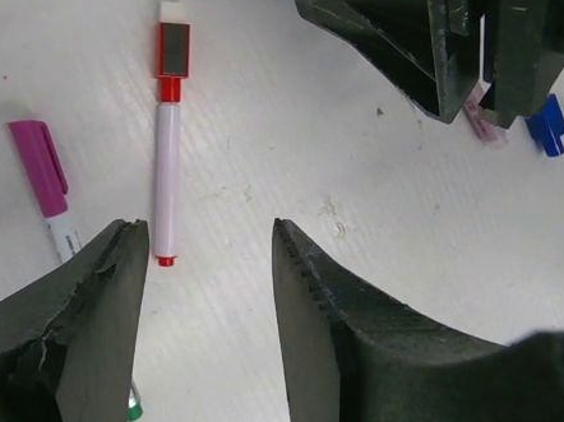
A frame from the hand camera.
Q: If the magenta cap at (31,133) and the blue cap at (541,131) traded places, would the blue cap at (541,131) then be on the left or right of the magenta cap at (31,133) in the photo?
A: Left
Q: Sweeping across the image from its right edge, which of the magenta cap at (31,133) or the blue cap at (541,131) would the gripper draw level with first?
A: The blue cap
